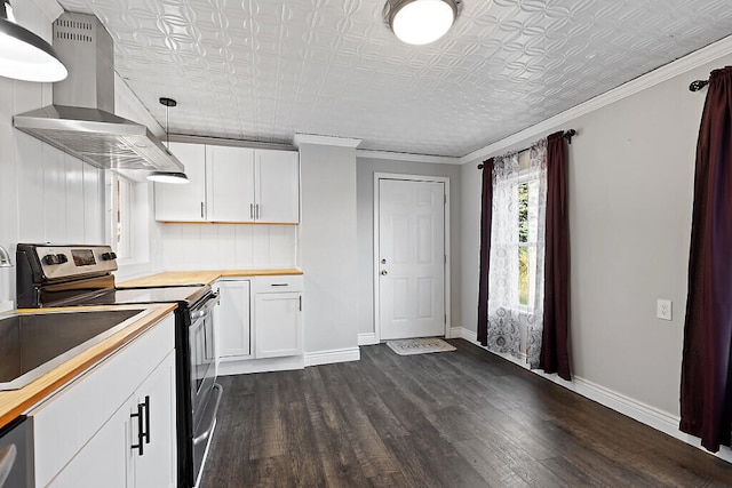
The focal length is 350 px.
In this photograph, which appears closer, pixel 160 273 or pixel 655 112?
pixel 655 112

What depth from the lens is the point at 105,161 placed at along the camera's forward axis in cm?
204

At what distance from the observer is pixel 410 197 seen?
14.5ft

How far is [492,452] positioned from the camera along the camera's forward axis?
2.07 metres

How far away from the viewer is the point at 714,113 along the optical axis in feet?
6.38

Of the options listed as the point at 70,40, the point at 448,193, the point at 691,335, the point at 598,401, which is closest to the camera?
the point at 70,40

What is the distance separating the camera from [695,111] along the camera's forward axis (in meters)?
2.10

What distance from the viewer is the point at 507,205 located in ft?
12.0

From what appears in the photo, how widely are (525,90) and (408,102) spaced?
0.87m

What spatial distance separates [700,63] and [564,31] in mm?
953

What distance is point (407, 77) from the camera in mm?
2354

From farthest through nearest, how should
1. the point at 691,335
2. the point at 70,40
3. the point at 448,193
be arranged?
the point at 448,193 → the point at 691,335 → the point at 70,40

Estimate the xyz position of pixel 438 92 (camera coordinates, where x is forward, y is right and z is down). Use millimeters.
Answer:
(2600, 546, -1143)

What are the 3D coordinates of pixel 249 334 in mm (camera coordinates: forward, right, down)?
(3324, -1116, 868)

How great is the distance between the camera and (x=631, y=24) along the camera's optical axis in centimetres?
180

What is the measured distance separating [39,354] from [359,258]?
125 inches

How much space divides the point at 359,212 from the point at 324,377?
195 centimetres

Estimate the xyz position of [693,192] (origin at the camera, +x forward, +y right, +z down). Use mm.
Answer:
(2072, 1963, -308)

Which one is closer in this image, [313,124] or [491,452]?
[491,452]

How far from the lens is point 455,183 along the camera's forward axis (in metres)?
4.59

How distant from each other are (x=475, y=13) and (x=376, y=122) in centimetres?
159

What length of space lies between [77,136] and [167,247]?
88.2 inches

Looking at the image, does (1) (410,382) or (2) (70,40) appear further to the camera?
(1) (410,382)
